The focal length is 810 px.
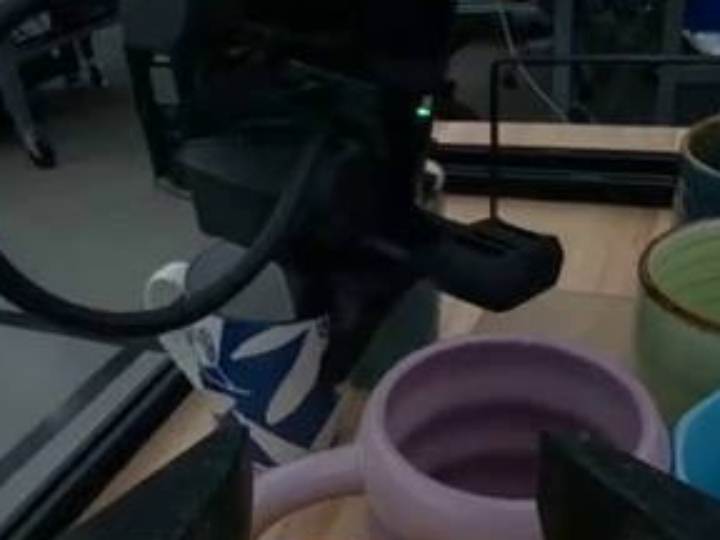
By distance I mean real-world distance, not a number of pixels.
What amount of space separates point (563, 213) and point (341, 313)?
0.347 metres

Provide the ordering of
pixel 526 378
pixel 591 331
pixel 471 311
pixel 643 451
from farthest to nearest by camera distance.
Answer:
1. pixel 471 311
2. pixel 591 331
3. pixel 526 378
4. pixel 643 451

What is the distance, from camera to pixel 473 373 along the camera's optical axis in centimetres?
25.4

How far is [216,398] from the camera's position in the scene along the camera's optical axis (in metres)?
0.397

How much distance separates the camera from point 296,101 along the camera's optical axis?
299 millimetres

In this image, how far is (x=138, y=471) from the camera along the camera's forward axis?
42.7 centimetres

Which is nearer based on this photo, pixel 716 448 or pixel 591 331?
pixel 716 448

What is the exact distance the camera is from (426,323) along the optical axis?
472mm

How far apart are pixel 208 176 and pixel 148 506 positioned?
0.818 ft

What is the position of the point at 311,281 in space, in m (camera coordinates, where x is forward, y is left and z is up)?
(0.363, 0.022, -0.006)

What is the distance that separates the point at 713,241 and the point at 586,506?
0.799 ft

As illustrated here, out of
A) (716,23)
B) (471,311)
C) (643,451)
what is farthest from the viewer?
(716,23)

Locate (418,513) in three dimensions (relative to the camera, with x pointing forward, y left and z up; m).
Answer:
(0.198, -0.014, -0.061)

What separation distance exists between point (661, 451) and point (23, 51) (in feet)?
11.887

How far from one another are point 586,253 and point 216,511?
0.547 meters

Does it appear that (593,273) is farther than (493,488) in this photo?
Yes

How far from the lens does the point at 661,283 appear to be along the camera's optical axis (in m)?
0.293

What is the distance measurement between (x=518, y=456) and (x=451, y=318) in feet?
0.862

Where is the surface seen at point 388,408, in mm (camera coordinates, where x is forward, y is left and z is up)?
(234, -8, -41)

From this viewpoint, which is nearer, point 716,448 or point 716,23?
point 716,448

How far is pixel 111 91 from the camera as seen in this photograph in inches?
161.43

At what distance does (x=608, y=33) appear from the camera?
3114 millimetres

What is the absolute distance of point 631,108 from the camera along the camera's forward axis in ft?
9.770
